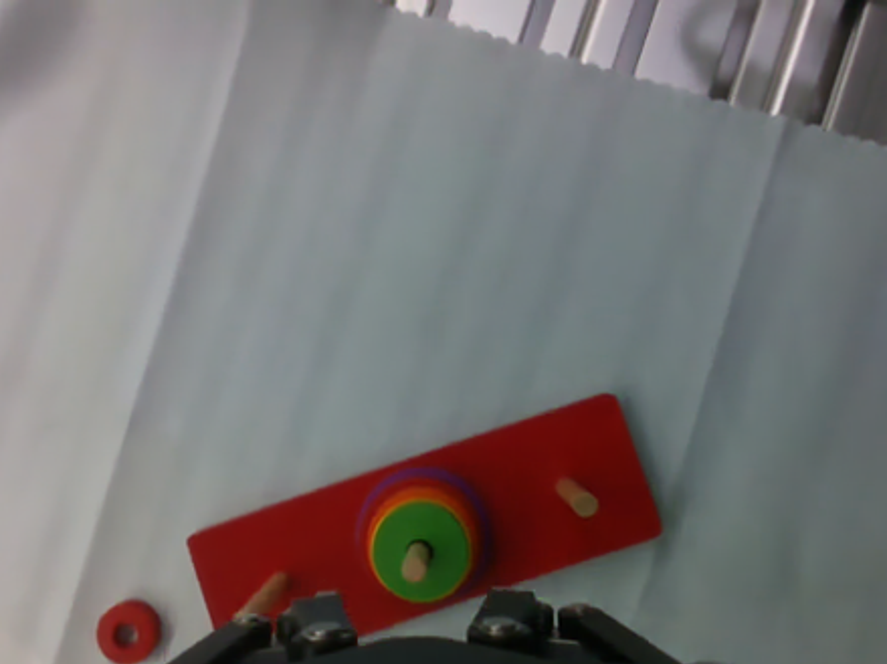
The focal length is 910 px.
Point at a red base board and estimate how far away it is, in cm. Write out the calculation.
Pixel: (293, 537)
Opposite edges: (208, 605), (638, 462)
Span in pixels = √((638 - 208)² + (605 - 462)²) = 453 px
Physical span ≈ 17.7 cm
Depth = focal length × physical span / span in pixels = 910 × 17.7 / 453 = 35.6 cm
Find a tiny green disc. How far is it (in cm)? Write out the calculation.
Pixel: (419, 521)
Opposite edges: (421, 501), (421, 602)
Span in pixels = 602 - 501 = 101 px
Physical span ≈ 3.6 cm
Depth = focal length × physical span / span in pixels = 910 × 3.6 / 101 = 32.4 cm
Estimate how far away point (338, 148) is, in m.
0.37
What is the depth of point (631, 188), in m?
0.37
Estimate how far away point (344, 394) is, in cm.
37.1
